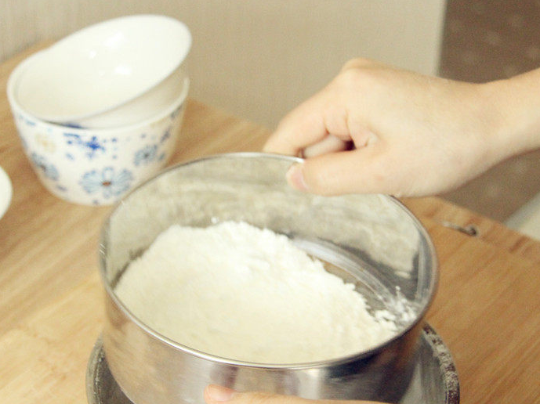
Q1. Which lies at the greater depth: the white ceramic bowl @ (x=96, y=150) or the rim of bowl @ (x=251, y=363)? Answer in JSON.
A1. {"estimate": "white ceramic bowl"}

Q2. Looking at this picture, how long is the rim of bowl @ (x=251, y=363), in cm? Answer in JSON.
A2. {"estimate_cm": 15.9}

